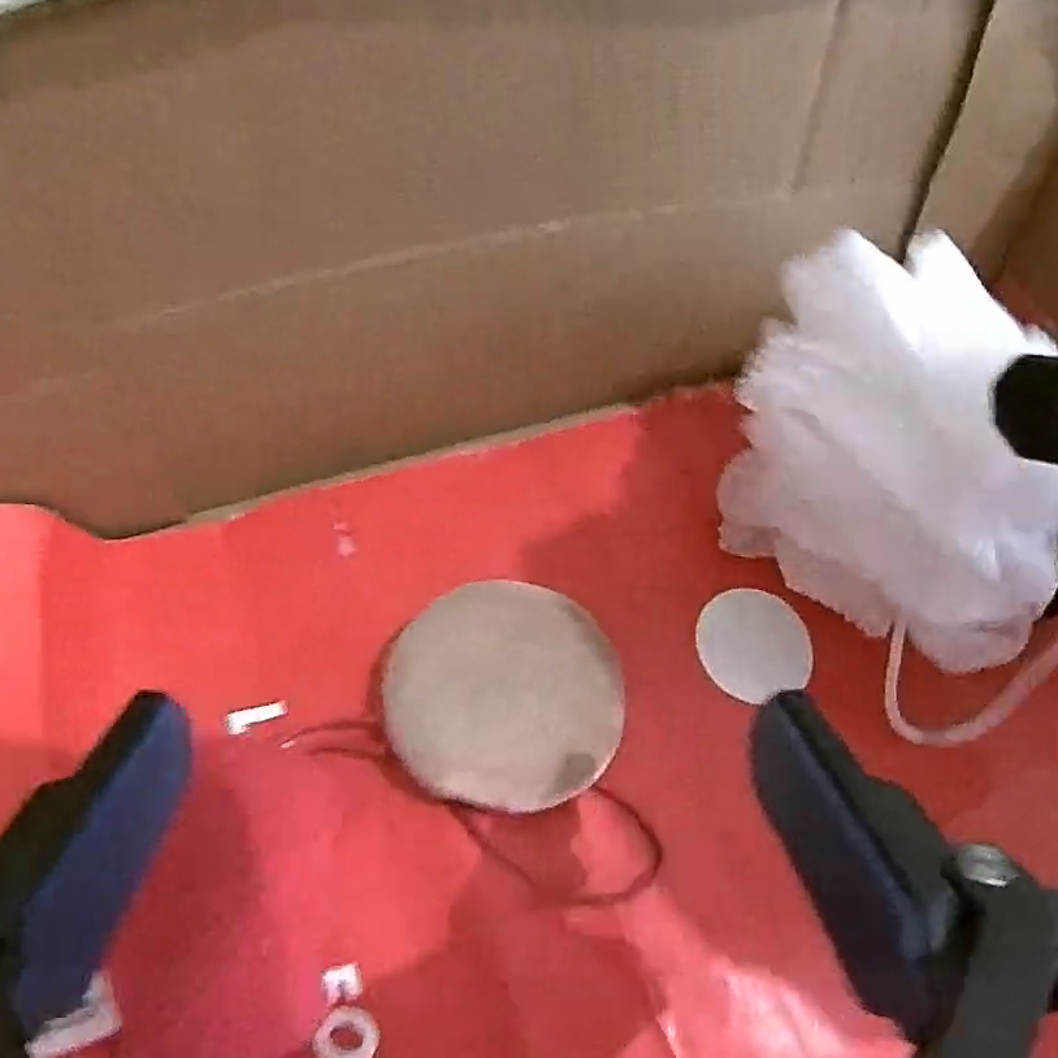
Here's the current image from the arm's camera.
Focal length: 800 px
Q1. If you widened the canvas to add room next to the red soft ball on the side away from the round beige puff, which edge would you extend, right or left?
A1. Left.

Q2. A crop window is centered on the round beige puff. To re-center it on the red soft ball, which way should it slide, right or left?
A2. Left.

